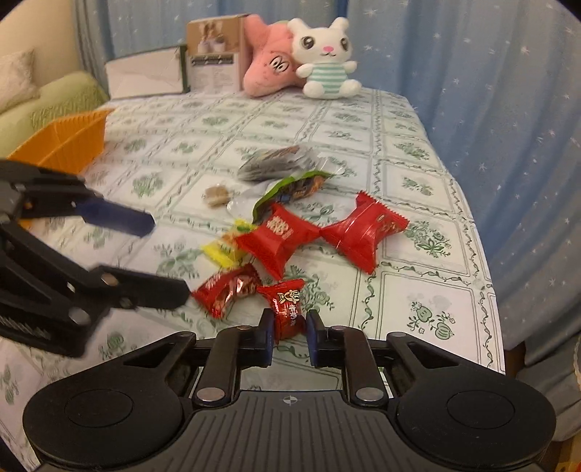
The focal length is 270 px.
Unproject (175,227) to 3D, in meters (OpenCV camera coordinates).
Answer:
(-0.103, -0.022, 0.233)

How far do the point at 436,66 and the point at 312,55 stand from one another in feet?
1.244

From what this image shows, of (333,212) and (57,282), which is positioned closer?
(57,282)

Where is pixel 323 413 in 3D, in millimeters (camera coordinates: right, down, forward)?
(7, 35, 51)

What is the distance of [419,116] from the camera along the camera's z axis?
632mm

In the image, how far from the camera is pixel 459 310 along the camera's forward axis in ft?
0.592

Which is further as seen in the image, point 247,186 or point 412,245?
point 247,186

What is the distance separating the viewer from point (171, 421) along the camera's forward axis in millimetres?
45

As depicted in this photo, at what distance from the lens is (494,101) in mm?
475

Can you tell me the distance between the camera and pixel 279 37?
43.8 cm

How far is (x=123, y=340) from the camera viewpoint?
160 mm

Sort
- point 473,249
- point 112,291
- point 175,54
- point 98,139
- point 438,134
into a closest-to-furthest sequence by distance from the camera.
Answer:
1. point 112,291
2. point 473,249
3. point 98,139
4. point 175,54
5. point 438,134

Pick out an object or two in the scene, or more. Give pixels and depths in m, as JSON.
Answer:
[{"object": "small red candy", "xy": [289, 305], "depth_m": 0.146}, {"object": "pink plush", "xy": [271, 69], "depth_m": 0.461}, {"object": "tabletop", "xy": [418, 182], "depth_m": 0.297}, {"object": "brown sweet", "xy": [216, 194], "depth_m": 0.261}, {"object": "white plush rabbit", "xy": [327, 60], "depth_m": 0.420}, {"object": "orange basket", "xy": [69, 142], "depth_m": 0.258}]

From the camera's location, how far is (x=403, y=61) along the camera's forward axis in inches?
20.56

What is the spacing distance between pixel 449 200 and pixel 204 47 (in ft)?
1.870

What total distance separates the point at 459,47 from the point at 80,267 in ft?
2.687

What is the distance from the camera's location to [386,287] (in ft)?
0.644

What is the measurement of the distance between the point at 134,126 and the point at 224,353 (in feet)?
1.650
